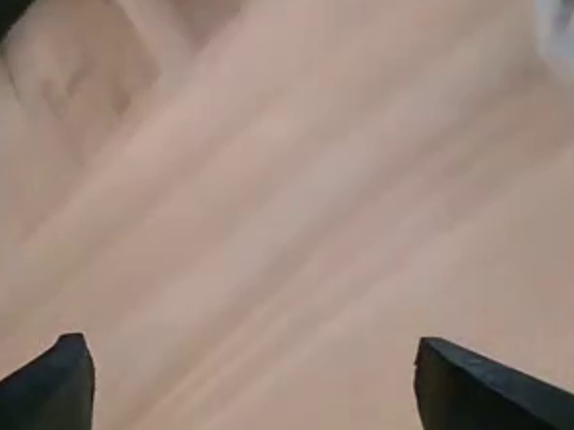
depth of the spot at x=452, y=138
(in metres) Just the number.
0.203
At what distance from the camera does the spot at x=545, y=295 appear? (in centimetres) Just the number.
18.0
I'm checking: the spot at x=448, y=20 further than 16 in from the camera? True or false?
False
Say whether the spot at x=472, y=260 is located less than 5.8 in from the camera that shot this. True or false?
False
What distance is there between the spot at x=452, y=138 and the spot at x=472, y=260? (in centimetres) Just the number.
3.9
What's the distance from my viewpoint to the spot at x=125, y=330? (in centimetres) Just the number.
24.3
